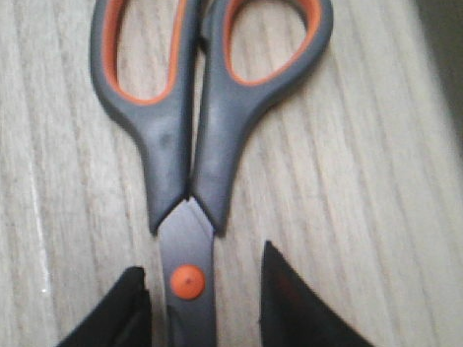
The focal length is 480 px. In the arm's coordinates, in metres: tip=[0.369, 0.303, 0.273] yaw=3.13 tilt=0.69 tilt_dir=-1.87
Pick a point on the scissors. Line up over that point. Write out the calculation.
Scissors: pixel (188, 197)
Where the gripper would land: (191, 303)
Offset right in the picture ≈ 0.000 m
Offset up in the picture ≈ 0.032 m
Picture right, in the arm's axes = (cos(yaw), sin(yaw)) = (cos(3.13), sin(3.13)) = (-1.000, 0.012)
Picture up, in the arm's axes = (-sin(yaw), cos(yaw)) = (-0.012, -1.000)
Move = offset right × picture right + offset up × picture up = 0.000 × (-1.000, 0.012) + 0.032 × (-0.012, -1.000) = (0.000, -0.032) m
New position = tip + move = (0.369, 0.303) + (0.000, -0.032) = (0.369, 0.271) m
Length of the move = √(0.000² + (-0.032)²) = 0.032 m
Lined up already (within 0.02 m)? 0.032 ≥ 0.02, so no
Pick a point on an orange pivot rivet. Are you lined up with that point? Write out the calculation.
Orange pivot rivet: pixel (188, 277)
Where the gripper would land: (191, 303)
Offset right in the picture ≈ -0.001 m
Offset up in the picture ≈ 0.008 m
Picture right, in the arm's axes = (cos(yaw), sin(yaw)) = (cos(3.13), sin(3.13)) = (-1.000, 0.012)
Picture up, in the arm's axes = (-sin(yaw), cos(yaw)) = (-0.012, -1.000)
Move = offset right × picture right + offset up × picture up = -0.001 × (-1.000, 0.012) + 0.008 × (-0.012, -1.000) = (0.001, -0.008) m
New position = tip + move = (0.369, 0.303) + (0.001, -0.008) = (0.370, 0.295) m
Length of the move = √(0.001² + (-0.008)²) = 0.008 m
Lined up (within 0.02 m)? 0.008 < 0.02, so yes
